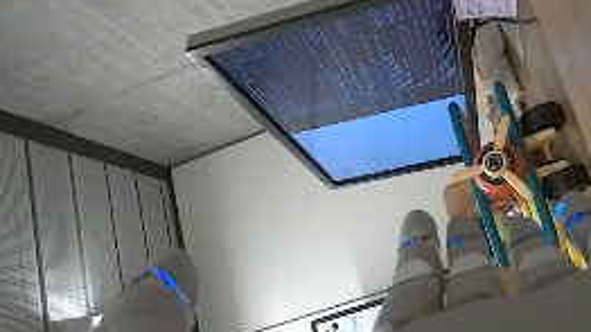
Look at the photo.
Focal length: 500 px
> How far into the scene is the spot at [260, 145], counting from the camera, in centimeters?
Approximately 266.2 centimeters.
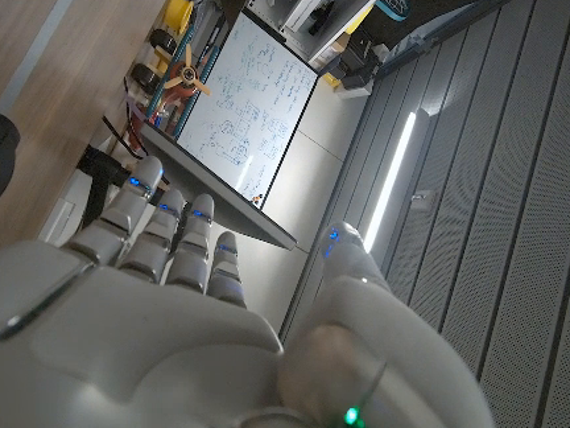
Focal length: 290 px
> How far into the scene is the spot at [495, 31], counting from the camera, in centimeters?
Approximately 209.3 centimeters.
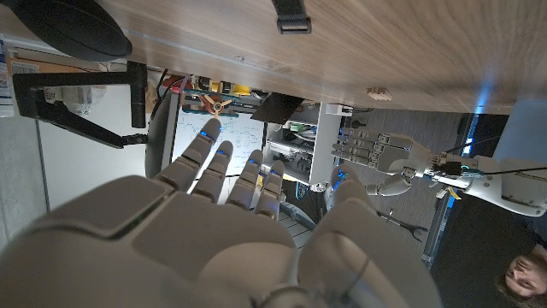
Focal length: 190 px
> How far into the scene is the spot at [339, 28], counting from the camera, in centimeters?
Approximately 18.6 centimeters.
